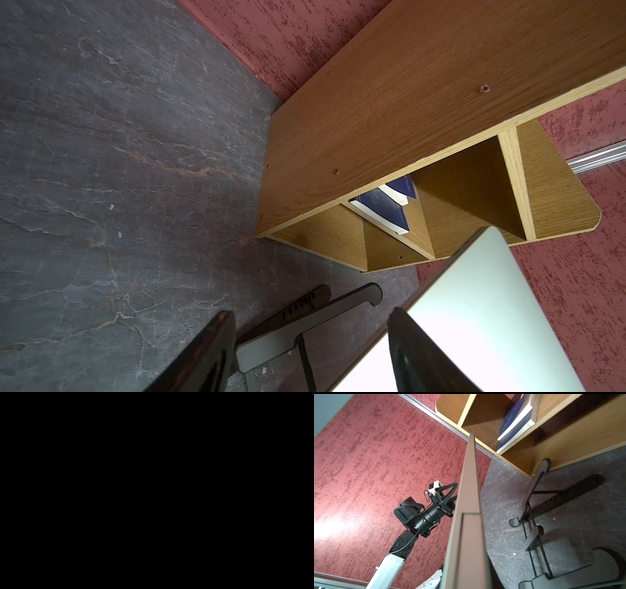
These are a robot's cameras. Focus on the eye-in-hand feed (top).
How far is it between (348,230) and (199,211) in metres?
0.335

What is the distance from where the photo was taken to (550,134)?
0.611 m

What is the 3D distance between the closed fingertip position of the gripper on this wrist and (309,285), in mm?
325

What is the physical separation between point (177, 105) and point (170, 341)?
0.948ft

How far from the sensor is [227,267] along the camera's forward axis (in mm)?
301

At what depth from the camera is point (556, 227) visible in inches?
13.35

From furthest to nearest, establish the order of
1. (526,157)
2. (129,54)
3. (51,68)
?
(526,157), (129,54), (51,68)

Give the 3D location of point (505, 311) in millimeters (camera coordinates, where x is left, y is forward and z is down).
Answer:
(-157, 176, 88)

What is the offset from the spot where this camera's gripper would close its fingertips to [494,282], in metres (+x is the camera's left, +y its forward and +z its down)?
(-0.150, 0.083, 0.017)

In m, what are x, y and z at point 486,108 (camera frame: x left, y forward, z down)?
(-0.138, 0.171, -0.062)

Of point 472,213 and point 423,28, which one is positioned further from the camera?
point 472,213

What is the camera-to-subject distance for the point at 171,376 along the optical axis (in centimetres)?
6.1

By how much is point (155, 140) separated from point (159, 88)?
0.082 meters

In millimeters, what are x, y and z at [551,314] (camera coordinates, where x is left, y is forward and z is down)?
(-662, 600, 308)

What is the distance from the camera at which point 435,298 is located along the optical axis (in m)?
0.158

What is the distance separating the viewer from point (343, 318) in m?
0.440

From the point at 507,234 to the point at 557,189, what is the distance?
0.312 feet

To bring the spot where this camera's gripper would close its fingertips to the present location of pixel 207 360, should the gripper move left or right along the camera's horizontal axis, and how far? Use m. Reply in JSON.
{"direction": "left", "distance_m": 0.034}

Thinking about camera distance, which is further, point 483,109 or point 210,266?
point 210,266

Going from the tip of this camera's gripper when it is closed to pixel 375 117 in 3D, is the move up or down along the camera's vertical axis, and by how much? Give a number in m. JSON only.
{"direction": "up", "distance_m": 0.133}

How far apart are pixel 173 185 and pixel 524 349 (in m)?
0.387

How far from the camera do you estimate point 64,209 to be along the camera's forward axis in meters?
0.205

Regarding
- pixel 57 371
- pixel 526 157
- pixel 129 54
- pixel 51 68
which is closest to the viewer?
pixel 57 371

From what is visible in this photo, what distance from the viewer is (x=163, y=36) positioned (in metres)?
0.348

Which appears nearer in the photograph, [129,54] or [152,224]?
[152,224]

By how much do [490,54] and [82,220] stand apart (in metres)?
0.396

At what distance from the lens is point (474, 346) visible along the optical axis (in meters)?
0.158
